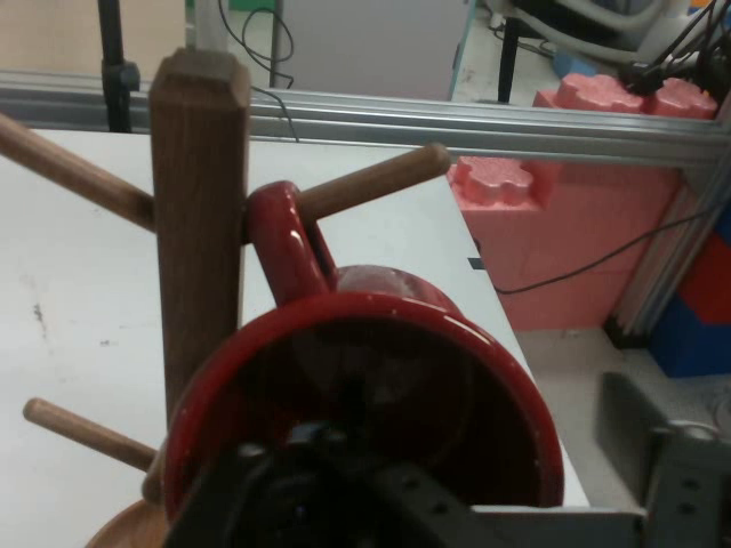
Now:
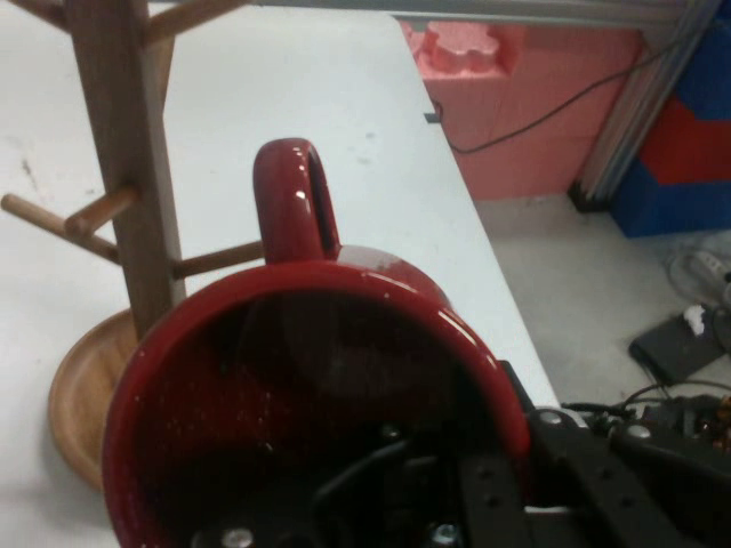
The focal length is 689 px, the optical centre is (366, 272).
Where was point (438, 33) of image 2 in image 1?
[470, 166]
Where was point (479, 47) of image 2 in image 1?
[512, 180]
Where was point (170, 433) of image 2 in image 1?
moved
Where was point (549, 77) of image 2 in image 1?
[585, 211]
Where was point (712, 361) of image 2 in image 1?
out of view
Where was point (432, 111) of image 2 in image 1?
[476, 254]
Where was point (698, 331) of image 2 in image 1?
out of view
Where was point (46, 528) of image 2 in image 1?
out of view
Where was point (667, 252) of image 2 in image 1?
[712, 395]
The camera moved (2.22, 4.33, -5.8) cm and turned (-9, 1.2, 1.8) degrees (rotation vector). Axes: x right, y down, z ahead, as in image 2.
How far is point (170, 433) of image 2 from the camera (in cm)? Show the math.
Match in image 1: it moved, so can't triangulate
Estimated depth: about 16.3 cm
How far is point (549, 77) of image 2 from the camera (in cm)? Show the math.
Match in image 1: (585, 211)
Lens distortion: small
Without the rotation = (585, 211) rotated by (9, -1.2, -1.8) degrees = (571, 93)
Disparity in x = 571 - 549 = 22 px
Pixels from centre = 571 - 366 = 205 px
Depth = (focal length * move right - pixels from centre * move ahead) / disparity = (689 * 2.22 - 205 * (-5.8)) / 22 = (1529.58 - (-1189)) / 22 = 2718.58 / 22 = 123.6 cm
